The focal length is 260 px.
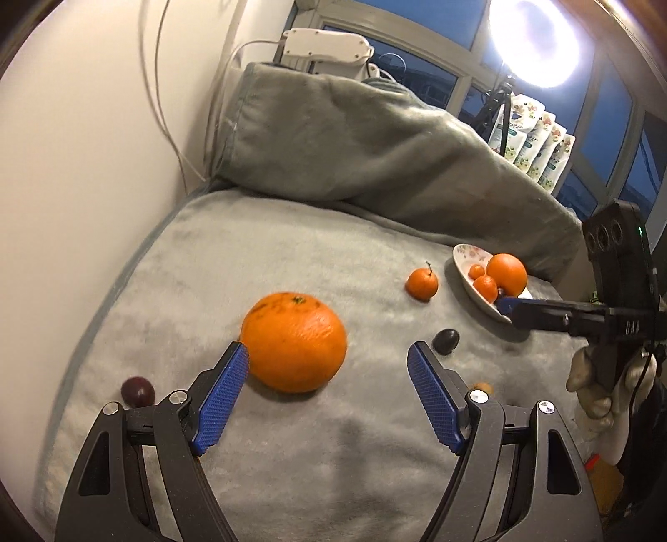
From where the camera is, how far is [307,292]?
237 mm

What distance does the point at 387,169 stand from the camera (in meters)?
0.330

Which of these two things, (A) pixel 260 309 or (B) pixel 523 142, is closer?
(A) pixel 260 309

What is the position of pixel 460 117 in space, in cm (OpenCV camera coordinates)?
(59.8, -71.5, 87.5)

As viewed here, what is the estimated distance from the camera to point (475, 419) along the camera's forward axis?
2.42 inches

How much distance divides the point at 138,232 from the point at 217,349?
159mm

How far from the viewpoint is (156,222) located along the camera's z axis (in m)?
0.244

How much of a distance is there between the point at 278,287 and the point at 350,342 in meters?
0.082

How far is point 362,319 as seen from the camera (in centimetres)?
23.2

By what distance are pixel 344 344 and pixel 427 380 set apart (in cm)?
7.3

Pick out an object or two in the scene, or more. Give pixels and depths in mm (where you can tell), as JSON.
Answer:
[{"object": "bright lamp", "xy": [533, 38]}, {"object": "bunched grey blanket", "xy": [376, 138], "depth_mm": 308}, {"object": "floral plate", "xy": [462, 254], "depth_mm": 360}, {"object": "small mandarin", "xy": [422, 284], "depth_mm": 268}, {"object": "big orange", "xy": [294, 342], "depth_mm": 137}, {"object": "reddish plum", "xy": [138, 390], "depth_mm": 110}]

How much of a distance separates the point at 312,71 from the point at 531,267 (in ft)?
1.982

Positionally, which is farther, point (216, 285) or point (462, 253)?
point (462, 253)

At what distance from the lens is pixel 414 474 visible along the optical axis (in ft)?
0.418

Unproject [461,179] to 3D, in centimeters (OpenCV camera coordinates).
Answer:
(21.2, -15.6, 34.8)

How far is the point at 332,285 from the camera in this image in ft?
0.837

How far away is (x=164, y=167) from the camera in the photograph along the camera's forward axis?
227 millimetres

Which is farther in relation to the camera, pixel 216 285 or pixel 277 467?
pixel 216 285
